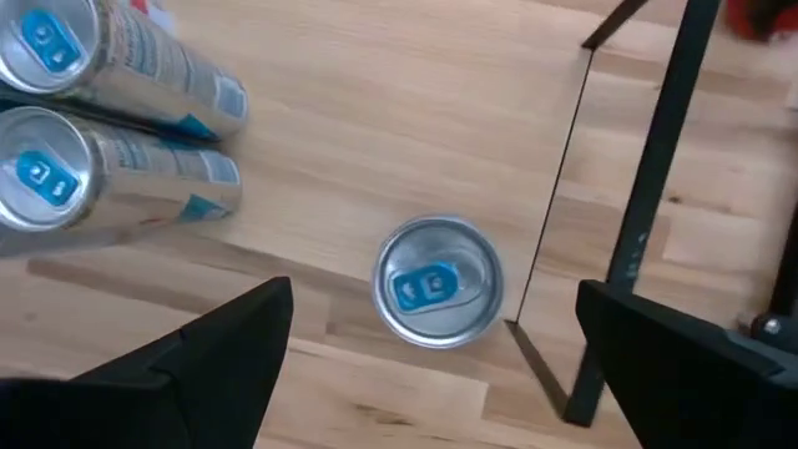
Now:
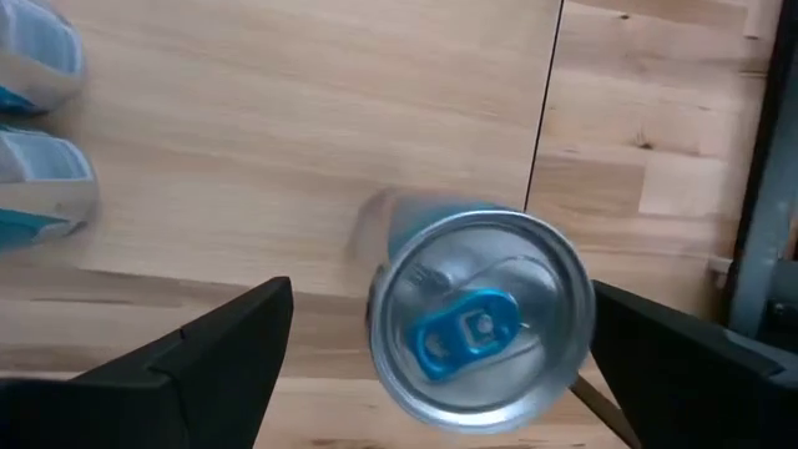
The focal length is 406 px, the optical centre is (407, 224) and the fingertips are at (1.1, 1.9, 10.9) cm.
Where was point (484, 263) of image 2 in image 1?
[444, 244]
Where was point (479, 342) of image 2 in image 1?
[433, 293]
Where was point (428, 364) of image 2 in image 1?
[403, 301]
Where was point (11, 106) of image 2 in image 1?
[206, 137]
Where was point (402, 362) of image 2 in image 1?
[390, 300]
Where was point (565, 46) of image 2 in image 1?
[598, 111]
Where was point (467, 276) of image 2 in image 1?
[434, 250]
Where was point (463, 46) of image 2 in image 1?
[499, 110]
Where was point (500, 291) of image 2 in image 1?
[449, 265]
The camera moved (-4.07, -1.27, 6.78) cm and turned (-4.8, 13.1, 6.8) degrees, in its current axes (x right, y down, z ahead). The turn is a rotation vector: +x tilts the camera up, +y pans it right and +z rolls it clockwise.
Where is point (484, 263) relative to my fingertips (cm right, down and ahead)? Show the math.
In image 1: (444, 244)
Lens distortion: small
With the camera's turn undone = (444, 244) rotated by (4.8, -13.1, -6.8) degrees = (351, 211)
Parallax in x = 351 - 484 = -133 px
Pixels from centre = 351 - 407 = -56 px
Depth = (focal length × move right - pixels from centre × move ahead) / parallax = (406 × (-4.07) - (-56) × 6.78) / (-133) = (-1652.42 - (-379.68)) / (-133) = -1272.74 / (-133) = 9.6 cm
Right of the camera = (x - centre x) × depth / focal length = (484 - 407) × 9.6 / 406 = 1.8 cm
Down from the camera = (y - centre y) × depth / focal length = (263 - 224) × 9.6 / 406 = 0.9 cm
Offset = (right, down, depth) - fingertips = (1.8, 0.9, 9.6) - (1.1, 1.9, 10.9) = (0.7, -1.0, -1.3) cm
Between the fingers? maybe
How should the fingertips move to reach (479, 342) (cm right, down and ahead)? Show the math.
In image 1: (433, 293)
Lens distortion: small
With the camera's turn undone = (433, 293) rotated by (4.8, -13.1, -6.8) degrees = (346, 261)
Parallax in x = 346 - 479 = -133 px
Pixels from centre = 346 - 407 = -61 px
Depth = (focal length × move right - pixels from centre × move ahead) / parallax = (406 × (-4.07) - (-61) × 6.78) / (-133) = (-1652.42 - (-413.58)) / (-133) = -1238.84 / (-133) = 9.3 cm
Right of the camera = (x - centre x) × depth / focal length = (479 - 407) × 9.3 / 406 = 1.6 cm
Down from the camera = (y - centre y) × depth / focal length = (342 - 224) × 9.3 / 406 = 2.7 cm
Offset = (right, down, depth) - fingertips = (1.6, 2.7, 9.3) - (1.1, 1.9, 10.9) = (0.5, 0.8, -1.6) cm
Between the fingers? yes
